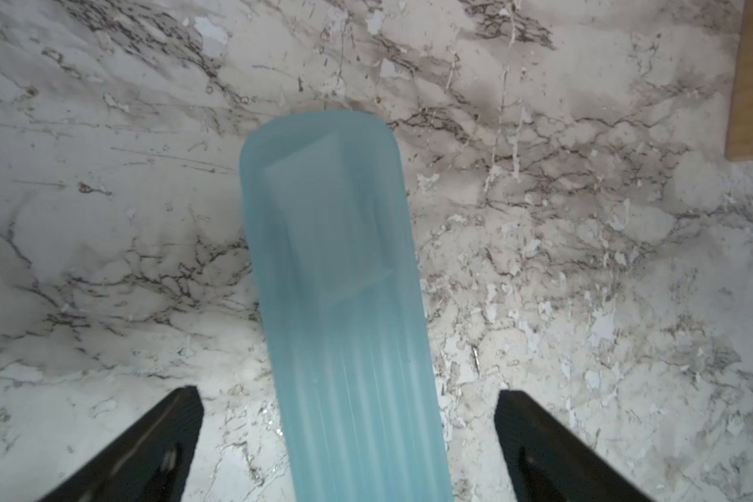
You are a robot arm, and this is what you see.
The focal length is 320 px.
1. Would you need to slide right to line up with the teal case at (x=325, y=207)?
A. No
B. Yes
A.
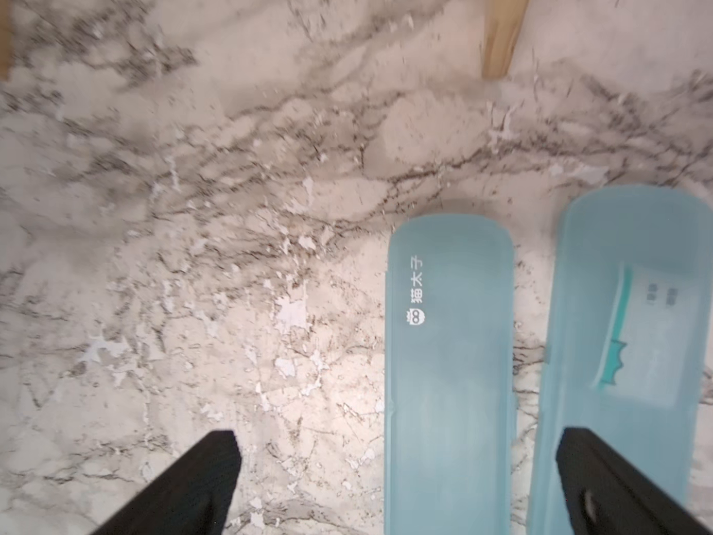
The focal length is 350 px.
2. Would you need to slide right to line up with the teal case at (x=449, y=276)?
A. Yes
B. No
A.
